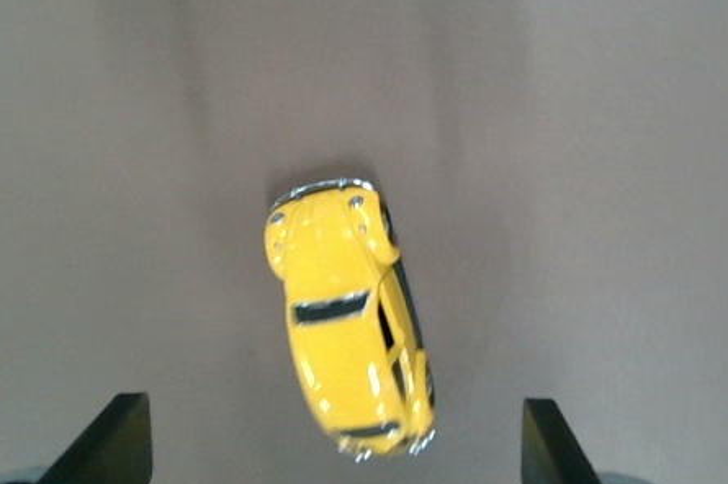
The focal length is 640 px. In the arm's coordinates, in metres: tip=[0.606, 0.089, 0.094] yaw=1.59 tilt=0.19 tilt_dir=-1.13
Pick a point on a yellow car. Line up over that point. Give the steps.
Yellow car: at (359, 357)
Going straight down, the gripper lands at: (378, 323)
Error right in the picture: about -0.007 m
Error up in the picture: about -0.012 m
Picture right, in the arm's axes = (cos(yaw), sin(yaw)) = (cos(1.59), sin(1.59)) = (-0.019, 1.000)
Picture up, in the arm's axes = (-sin(yaw), cos(yaw)) = (-1.000, -0.019)
Move = error right * picture right + error up * picture up = -0.007 * (-0.019, 1.000) + (-0.012) * (-1.000, -0.019) = (0.012, -0.007) m
New position = tip + move = (0.606, 0.089) + (0.012, -0.007) = (0.618, 0.082) m
Distance to move = sqrt(0.012^2 + (-0.007)^2) = 0.014 m
Lined up before the move (within 0.02 m)? 0.014 < 0.02, so yes
